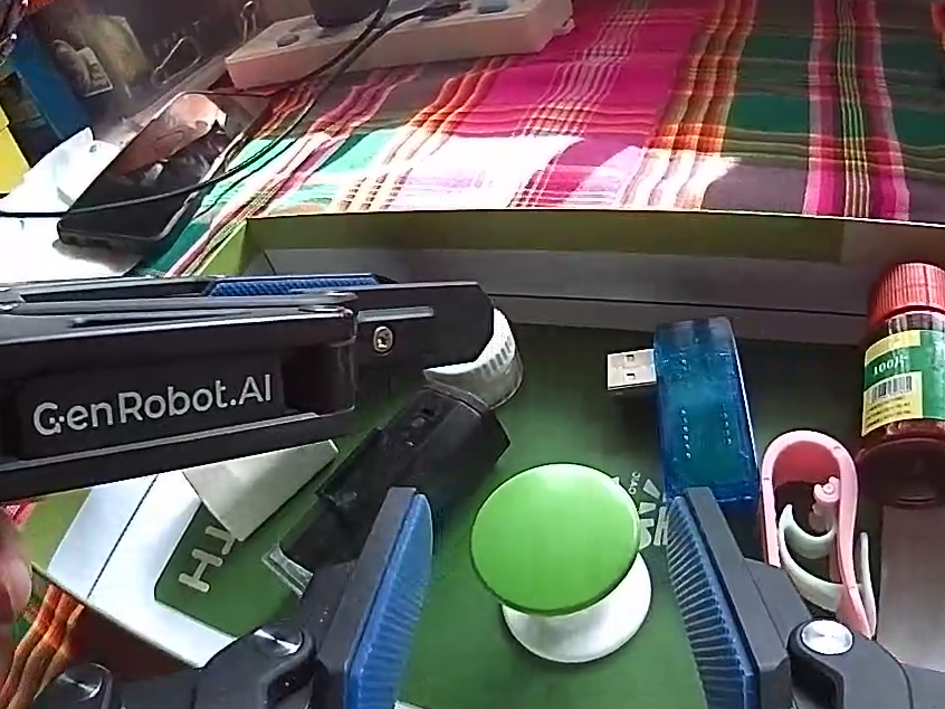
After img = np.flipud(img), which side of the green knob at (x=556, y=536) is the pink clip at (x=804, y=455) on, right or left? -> right
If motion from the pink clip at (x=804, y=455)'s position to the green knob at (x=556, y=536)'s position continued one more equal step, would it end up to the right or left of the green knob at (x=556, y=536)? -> left
